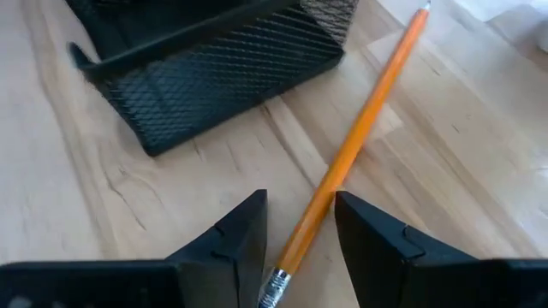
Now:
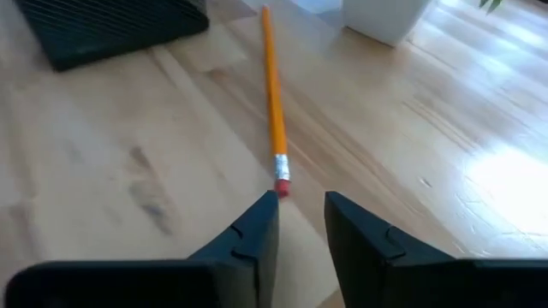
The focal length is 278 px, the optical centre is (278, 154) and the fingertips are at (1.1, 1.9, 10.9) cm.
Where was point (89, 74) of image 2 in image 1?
[189, 155]
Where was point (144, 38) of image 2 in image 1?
[257, 97]
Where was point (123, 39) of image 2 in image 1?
[231, 104]
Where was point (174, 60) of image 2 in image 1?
[292, 117]
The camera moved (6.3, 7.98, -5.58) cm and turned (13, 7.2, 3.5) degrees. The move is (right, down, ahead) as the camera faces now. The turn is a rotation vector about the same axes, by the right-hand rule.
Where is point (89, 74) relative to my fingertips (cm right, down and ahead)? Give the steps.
Match in image 1: (189, 155)
Lens distortion: small
Without the rotation = (189, 155) rotated by (-13, -7.2, -3.5) degrees = (147, 228)
Shift in y = 228 - 74 = 154 px
Pixels from centre = 228 - 154 = 74 px
Depth = (focal length * move down - pixels from centre * move ahead) / shift = (278 * 7.98 - 74 * (-5.58)) / 154 = (2218.44 - (-412.92)) / 154 = 2631.36 / 154 = 17.1 cm
Right of the camera: about -11.8 cm
Down from the camera: about -5.1 cm
Offset = (right, down, depth) - fingertips = (-11.8, -5.1, 17.1) - (1.1, 1.9, 10.9) = (-12.9, -7.0, 6.2) cm
Is that point where the fingertips would close? no
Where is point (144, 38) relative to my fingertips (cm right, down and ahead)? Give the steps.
Match in image 1: (257, 97)
Lens distortion: small
Without the rotation = (257, 97) rotated by (-13, -7.2, -3.5) degrees = (220, 163)
Shift in y = 163 - 38 = 125 px
Pixels from centre = 163 - 154 = 9 px
Depth = (focal length * move down - pixels from centre * move ahead) / shift = (278 * 7.98 - 9 * (-5.58)) / 125 = (2218.44 - (-50.22)) / 125 = 2268.66 / 125 = 18.1 cm
Right of the camera: about -8.9 cm
Down from the camera: about -7.7 cm
Offset = (right, down, depth) - fingertips = (-8.9, -7.7, 18.1) - (1.1, 1.9, 10.9) = (-10.0, -9.6, 7.2) cm
Is that point where the fingertips would close? no
